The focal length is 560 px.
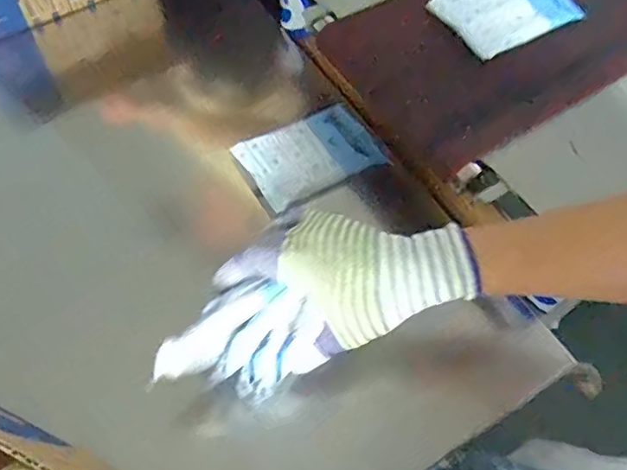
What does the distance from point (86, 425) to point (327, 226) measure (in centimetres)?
68.0

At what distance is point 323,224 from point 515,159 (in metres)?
0.290

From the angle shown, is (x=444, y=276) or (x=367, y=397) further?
(x=367, y=397)

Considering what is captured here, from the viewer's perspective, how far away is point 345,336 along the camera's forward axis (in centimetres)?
38.1

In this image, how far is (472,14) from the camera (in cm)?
55.2

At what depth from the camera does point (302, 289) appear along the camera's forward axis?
1.229ft

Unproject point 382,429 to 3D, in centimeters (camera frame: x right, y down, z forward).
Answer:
(6.7, 19.0, 54.8)

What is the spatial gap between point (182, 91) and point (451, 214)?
43.1cm

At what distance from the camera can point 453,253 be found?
0.368 metres

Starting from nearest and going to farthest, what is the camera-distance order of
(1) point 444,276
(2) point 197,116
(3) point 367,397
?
(1) point 444,276 → (3) point 367,397 → (2) point 197,116

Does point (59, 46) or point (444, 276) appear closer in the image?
point (444, 276)

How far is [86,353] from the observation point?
0.880 m

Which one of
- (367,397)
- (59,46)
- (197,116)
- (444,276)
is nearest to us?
(444,276)

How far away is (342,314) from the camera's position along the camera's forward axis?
37.6 cm

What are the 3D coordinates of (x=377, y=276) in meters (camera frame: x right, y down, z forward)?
(0.042, 0.028, 0.369)

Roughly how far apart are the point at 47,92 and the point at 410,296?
1.775ft

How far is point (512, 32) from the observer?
21.35 inches

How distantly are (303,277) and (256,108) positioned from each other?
21.65 inches

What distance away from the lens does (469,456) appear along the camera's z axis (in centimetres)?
52.4

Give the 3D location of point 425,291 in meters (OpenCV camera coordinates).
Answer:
(0.073, 0.037, 0.372)

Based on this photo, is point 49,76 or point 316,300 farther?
point 49,76

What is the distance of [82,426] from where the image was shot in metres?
0.870

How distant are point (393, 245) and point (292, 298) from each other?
0.255ft
